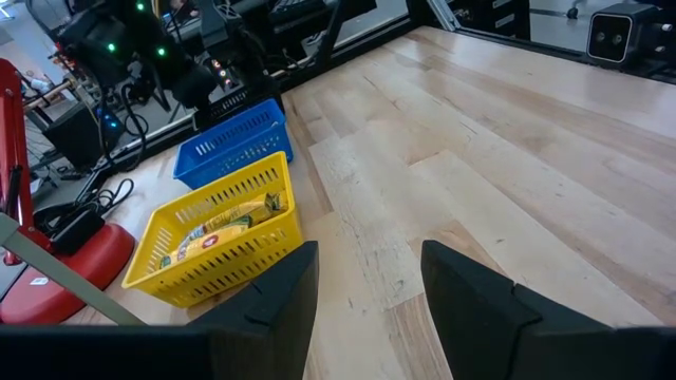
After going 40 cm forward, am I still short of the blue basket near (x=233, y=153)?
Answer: No.
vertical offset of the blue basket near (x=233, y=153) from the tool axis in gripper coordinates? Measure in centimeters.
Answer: Down 4.1 cm.
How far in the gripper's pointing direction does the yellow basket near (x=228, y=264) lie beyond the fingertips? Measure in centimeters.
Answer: 15.1 cm.
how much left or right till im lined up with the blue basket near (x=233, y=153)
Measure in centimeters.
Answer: Left 14.1 cm.
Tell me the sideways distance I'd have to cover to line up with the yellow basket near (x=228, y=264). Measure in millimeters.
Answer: Left 105 mm.
